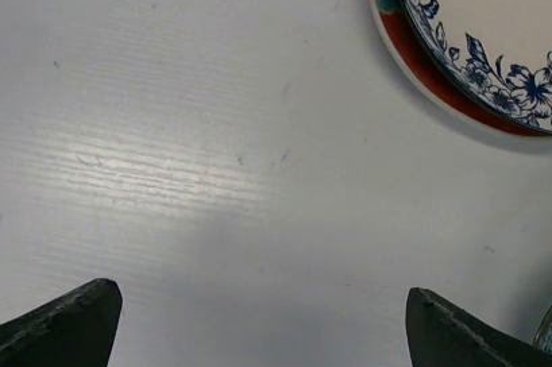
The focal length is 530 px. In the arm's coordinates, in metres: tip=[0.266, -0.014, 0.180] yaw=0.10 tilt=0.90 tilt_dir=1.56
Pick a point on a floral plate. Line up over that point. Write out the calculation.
Floral plate: at (551, 3)
Spot straight below the gripper: (230, 267)
Gap right in the image ≈ 0.179 m
Gap up in the image ≈ 0.154 m
Image right, in the arm's axes = (cos(yaw), sin(yaw)) = (cos(0.10), sin(0.10)) = (0.995, 0.100)
Image up, in the arm's axes = (-sin(yaw), cos(yaw)) = (-0.100, 0.995)
Move = gap right × image right + gap up × image up = 0.179 × (0.995, 0.100) + 0.154 × (-0.100, 0.995) = (0.163, 0.171) m
Goal = tip + move = (0.266, -0.014) + (0.163, 0.171) = (0.429, 0.157) m
Length of the move = √(0.163² + 0.171²) = 0.236 m
Lined up before the move (within 0.02 m)? 0.236 ≥ 0.02, so no
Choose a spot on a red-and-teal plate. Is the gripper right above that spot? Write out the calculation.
Red-and-teal plate: at (416, 43)
Spot straight below the gripper: (230, 267)
Gap right in the image ≈ 0.100 m
Gap up in the image ≈ 0.126 m
Image right, in the arm's axes = (cos(yaw), sin(yaw)) = (cos(0.10), sin(0.10)) = (0.995, 0.100)
Image up, in the arm's axes = (-sin(yaw), cos(yaw)) = (-0.100, 0.995)
Move = gap right × image right + gap up × image up = 0.100 × (0.995, 0.100) + 0.126 × (-0.100, 0.995) = (0.087, 0.135) m
Goal = tip + move = (0.266, -0.014) + (0.087, 0.135) = (0.353, 0.121) m
Length of the move = √(0.087² + 0.135²) = 0.161 m
Lined up (within 0.02 m)? 0.161 ≥ 0.02, so no
